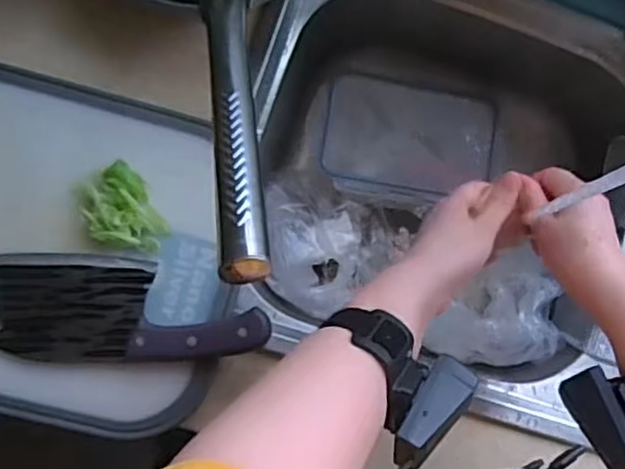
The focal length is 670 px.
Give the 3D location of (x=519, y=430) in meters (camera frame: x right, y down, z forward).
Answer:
(0.189, 0.179, 0.594)

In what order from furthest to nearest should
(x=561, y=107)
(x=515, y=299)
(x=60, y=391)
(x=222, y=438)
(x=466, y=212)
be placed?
1. (x=561, y=107)
2. (x=515, y=299)
3. (x=60, y=391)
4. (x=466, y=212)
5. (x=222, y=438)

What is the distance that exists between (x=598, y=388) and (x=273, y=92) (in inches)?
15.10

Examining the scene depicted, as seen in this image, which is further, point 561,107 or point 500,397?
point 561,107

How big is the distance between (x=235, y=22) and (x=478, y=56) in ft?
1.21

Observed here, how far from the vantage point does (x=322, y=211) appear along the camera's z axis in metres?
0.73

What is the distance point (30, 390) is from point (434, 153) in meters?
0.45

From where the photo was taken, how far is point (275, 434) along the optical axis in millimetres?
348

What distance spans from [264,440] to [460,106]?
0.50 meters

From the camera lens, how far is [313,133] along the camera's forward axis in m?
0.74

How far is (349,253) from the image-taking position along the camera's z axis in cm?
73.1

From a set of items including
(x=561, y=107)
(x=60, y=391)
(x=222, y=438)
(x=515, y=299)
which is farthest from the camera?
(x=561, y=107)

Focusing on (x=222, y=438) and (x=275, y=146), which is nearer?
(x=222, y=438)

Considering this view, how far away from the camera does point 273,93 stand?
633 millimetres

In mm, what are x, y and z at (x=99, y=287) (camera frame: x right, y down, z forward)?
(-173, 44, 579)

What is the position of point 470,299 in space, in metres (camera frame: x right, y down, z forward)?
(0.183, 0.075, 0.760)

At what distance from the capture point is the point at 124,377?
58.1cm

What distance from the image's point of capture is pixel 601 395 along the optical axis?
42.5cm

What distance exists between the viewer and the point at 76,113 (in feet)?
2.02

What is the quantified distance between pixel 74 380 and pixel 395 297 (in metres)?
0.30

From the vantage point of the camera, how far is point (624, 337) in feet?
1.44

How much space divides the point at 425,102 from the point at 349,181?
120 mm
